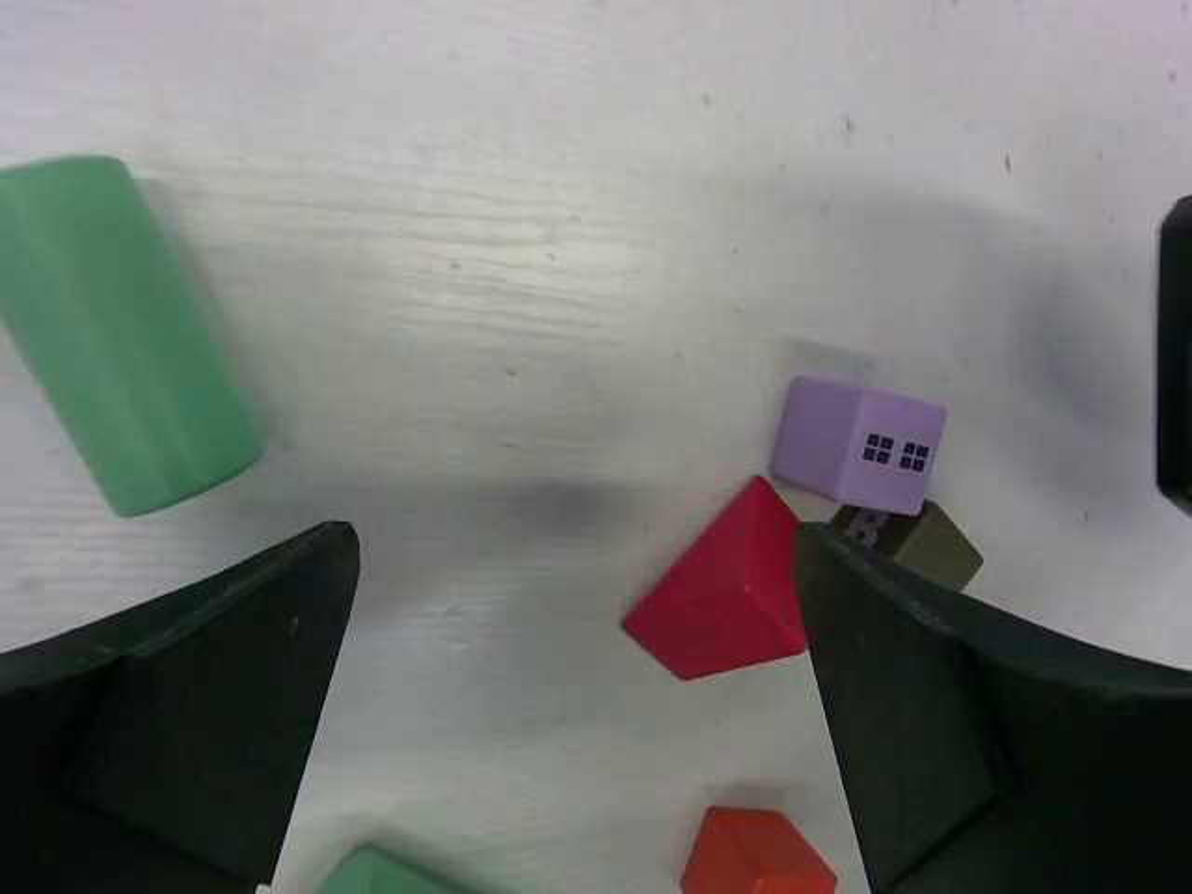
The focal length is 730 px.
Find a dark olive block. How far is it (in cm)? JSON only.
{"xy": [932, 544], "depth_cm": 20.4}
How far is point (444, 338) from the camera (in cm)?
17.0
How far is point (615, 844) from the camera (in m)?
0.21
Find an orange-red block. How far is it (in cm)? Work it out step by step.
Pixel: (755, 861)
Edges: (691, 850), (814, 850)
Size in pixels = 814 − 691 = 123 px
Real size ≈ 3.8 cm
Distance = focal length × real size ÷ size in pixels = 730 × 3.8 ÷ 123 = 22.6 cm
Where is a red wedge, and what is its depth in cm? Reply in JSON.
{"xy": [723, 593], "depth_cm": 17.9}
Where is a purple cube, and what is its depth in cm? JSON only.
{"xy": [861, 444], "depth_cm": 18.3}
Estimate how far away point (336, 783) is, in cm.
18.0
